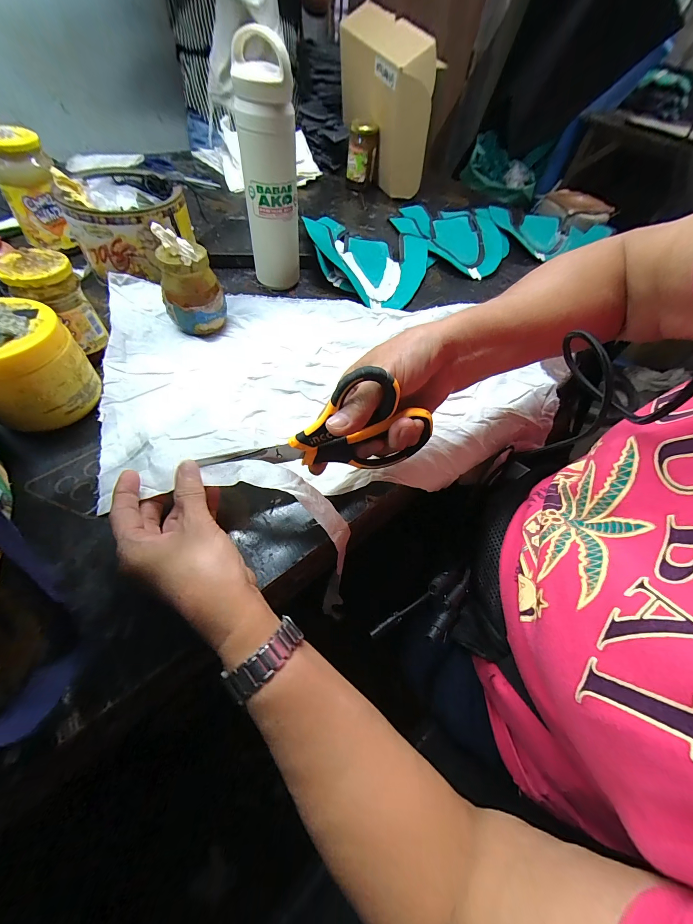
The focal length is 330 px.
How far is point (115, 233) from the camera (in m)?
0.421
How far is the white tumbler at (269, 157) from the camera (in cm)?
42.9
